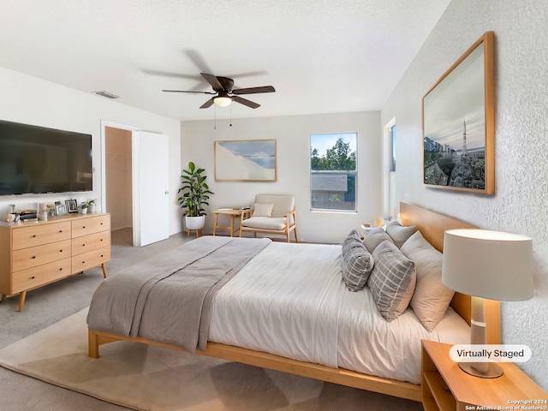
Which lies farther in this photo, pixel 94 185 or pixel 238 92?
pixel 94 185

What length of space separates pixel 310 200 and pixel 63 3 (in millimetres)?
4485

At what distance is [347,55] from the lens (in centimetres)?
280

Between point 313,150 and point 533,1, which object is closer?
point 533,1

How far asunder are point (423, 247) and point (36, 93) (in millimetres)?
4513

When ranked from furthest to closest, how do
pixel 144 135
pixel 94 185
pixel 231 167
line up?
pixel 231 167
pixel 144 135
pixel 94 185

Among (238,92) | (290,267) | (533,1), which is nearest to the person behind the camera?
(533,1)

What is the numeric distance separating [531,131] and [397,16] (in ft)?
5.00

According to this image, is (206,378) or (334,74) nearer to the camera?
(206,378)

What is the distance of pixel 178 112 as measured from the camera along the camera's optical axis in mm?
5430

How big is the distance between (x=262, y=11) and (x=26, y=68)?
288 cm

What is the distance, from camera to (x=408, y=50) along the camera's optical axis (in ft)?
8.84

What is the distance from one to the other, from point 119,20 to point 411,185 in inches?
119

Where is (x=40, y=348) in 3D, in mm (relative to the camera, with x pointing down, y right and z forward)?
(1079, -1756, 2131)

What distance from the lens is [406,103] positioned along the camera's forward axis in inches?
124

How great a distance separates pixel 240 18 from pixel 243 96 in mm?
2122

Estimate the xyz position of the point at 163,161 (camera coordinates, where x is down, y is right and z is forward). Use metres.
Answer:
(-0.88, -2.22, 5.66)

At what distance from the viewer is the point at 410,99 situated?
2.98m

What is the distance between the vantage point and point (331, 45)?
2.61 m

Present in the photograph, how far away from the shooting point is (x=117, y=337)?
1936 mm

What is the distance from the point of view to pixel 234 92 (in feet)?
10.7

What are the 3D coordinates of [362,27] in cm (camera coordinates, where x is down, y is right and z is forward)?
(-145, 72, 230)

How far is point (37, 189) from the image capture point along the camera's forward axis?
3.32 metres
